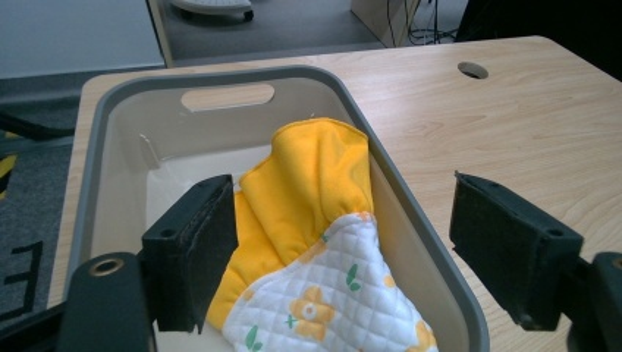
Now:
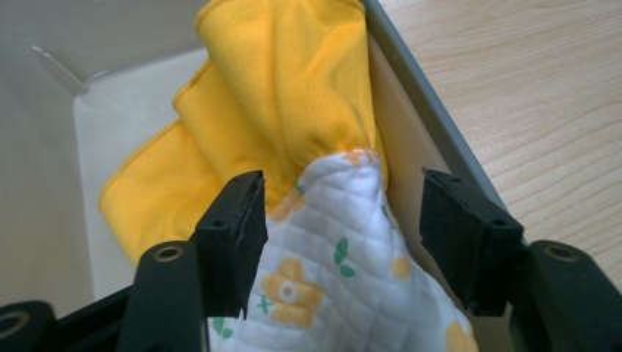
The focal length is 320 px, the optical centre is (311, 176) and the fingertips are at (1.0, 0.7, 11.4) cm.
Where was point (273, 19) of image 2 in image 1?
[319, 138]
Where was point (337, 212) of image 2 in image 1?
[351, 248]
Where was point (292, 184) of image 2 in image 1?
[319, 235]
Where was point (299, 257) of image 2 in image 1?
[320, 285]
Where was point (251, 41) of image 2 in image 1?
[306, 148]
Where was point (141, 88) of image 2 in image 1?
[199, 171]
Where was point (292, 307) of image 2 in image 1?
[311, 323]
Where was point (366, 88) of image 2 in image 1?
[368, 182]
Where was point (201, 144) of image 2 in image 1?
[255, 208]
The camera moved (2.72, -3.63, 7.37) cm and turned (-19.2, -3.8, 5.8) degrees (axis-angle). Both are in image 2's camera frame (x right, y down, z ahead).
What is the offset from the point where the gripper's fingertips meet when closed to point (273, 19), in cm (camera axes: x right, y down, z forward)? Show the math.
Same point in image 1: (319, 138)
Lens distortion: small
With the camera's turn undone = (319, 138) rotated by (19.2, 3.8, -5.8) degrees = (332, 18)
Parallax in x = 332 - 273 = 59 px
Pixels from centre = 332 - 311 = 21 px
Depth = (focal length · move right - pixels from centre · move ahead) / parallax = (320 · 2.72 - 21 · 7.37) / 59 = (870.4 - 154.77) / 59 = 715.63 / 59 = 12.1 cm
Right of the camera = (x - centre x) · depth / focal length = (273 - 311) · 12.1 / 320 = -1.4 cm
Down from the camera = (y - centre y) · depth / focal length = (19 - 176) · 12.1 / 320 = -5.9 cm
From the fingertips = (right, down, depth) - fingertips = (-1.4, -5.9, 12.1) - (1.0, 0.7, 11.4) = (-2.4, -6.6, 0.7) cm
Would the fingertips close on that exact spot? no
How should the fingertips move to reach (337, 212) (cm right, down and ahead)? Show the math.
Same point in image 1: (351, 248)
Lens distortion: small
With the camera's turn undone = (351, 248) rotated by (19.2, 3.8, -5.8) degrees = (374, 134)
Parallax in y = 134 - 212 = -78 px
Pixels from centre = 134 - 176 = -42 px
Depth = (focal length · move down - pixels from centre · move ahead) / parallax = (320 · (-3.63) - (-42) · 7.37) / (-78) = (-1161.6 - (-309.54)) / (-78) = -852.06 / (-78) = 10.9 cm
Right of the camera = (x - centre x) · depth / focal length = (337 - 311) · 10.9 / 320 = 0.9 cm
Down from the camera = (y - centre y) · depth / focal length = (212 - 176) · 10.9 / 320 = 1.2 cm
From the fingertips = (right, down, depth) - fingertips = (0.9, 1.2, 10.9) - (1.0, 0.7, 11.4) = (-0.1, 0.5, -0.5) cm
Would the fingertips close on that exact spot? yes
